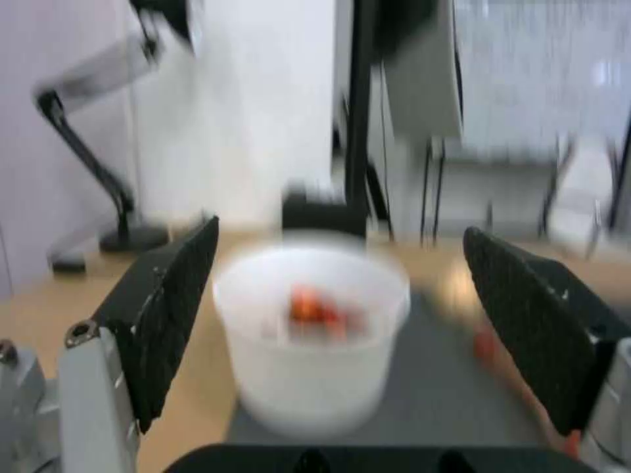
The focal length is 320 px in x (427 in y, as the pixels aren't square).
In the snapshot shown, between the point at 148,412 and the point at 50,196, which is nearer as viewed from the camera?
the point at 148,412

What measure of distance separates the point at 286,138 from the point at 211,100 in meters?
0.204

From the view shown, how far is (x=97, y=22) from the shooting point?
757 millimetres

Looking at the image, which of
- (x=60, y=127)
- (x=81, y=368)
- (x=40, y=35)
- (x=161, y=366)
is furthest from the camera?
(x=40, y=35)

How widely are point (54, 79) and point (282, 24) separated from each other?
57.3cm

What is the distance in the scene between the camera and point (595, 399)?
7.3 centimetres

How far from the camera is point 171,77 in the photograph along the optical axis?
807 mm

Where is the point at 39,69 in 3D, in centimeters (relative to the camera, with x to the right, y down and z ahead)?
(-67.8, -31.2, 77.8)

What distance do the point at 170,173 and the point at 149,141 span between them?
0.081 meters

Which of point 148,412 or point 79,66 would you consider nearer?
point 148,412

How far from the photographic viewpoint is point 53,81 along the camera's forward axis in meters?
0.787

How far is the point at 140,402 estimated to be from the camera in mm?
77

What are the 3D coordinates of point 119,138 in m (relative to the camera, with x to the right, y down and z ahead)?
(-0.504, -0.192, 0.817)

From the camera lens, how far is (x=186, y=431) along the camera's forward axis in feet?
0.862

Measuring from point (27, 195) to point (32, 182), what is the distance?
3.4cm

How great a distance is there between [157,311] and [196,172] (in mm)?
848

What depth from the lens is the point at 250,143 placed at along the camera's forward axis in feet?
2.773

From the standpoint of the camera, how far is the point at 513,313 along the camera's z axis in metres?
0.095

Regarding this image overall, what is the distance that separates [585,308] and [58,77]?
104.4 centimetres

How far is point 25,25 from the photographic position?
2.482ft

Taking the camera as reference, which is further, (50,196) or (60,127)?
(50,196)

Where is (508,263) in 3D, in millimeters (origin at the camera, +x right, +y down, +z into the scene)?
(59, 6, 97)

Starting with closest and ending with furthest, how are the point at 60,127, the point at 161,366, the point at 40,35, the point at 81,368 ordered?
the point at 81,368 < the point at 161,366 < the point at 60,127 < the point at 40,35
